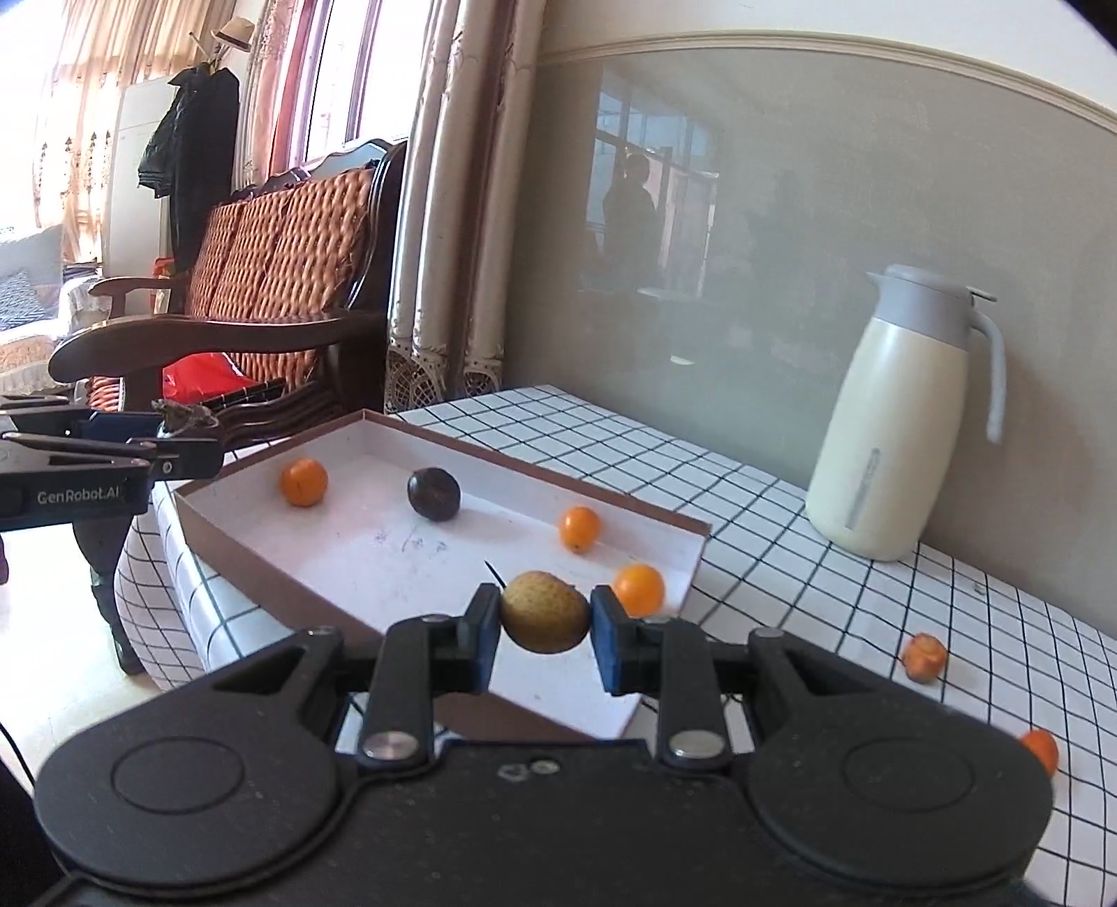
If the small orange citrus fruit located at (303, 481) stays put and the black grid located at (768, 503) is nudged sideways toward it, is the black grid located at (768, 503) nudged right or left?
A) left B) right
A

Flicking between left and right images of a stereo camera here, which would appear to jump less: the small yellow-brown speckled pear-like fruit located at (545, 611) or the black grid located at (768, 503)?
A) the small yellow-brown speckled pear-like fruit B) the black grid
B

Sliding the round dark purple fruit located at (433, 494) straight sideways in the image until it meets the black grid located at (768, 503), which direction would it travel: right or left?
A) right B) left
A

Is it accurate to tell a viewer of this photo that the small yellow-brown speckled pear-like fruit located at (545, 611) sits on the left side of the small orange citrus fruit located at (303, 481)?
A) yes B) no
B

